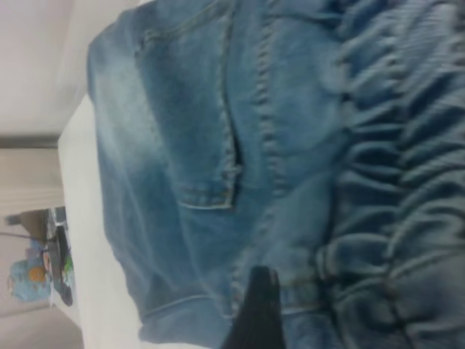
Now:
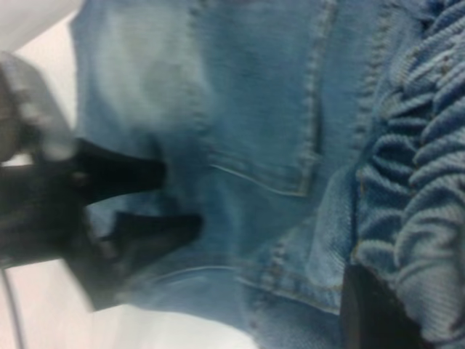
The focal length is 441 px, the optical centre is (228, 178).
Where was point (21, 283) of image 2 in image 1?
[98, 333]
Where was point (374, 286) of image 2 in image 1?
on the gripper
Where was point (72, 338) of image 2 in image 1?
out of view
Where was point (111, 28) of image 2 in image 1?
[98, 91]
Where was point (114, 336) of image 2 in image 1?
out of view
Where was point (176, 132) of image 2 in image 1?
[153, 176]
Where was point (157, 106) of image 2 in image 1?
[137, 154]
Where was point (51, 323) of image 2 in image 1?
out of view
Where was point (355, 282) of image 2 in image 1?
on the gripper
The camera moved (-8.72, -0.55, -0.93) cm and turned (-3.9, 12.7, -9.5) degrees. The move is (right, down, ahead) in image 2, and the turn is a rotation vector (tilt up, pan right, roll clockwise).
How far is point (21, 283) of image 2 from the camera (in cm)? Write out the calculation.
Same point in image 1: (98, 333)
Lens distortion: small
Without the rotation = (98, 333) rotated by (3.9, -12.7, 9.5) degrees = (-38, 280)
Disparity in x = -38 − 21 = -59 px
Pixels from centre = -38 − 228 = -266 px
Depth = (focal length × move right − pixels from centre × move ahead) / disparity = (441 × (-8.72) − (-266) × (-0.93)) / (-59) = (-3845.52 − 247.38) / (-59) = -4092.9 / (-59) = 69.4 cm
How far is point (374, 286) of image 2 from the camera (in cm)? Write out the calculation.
Same point in image 1: it moves with the camera, so can't triangulate
Estimated depth ≈ 11.0 cm
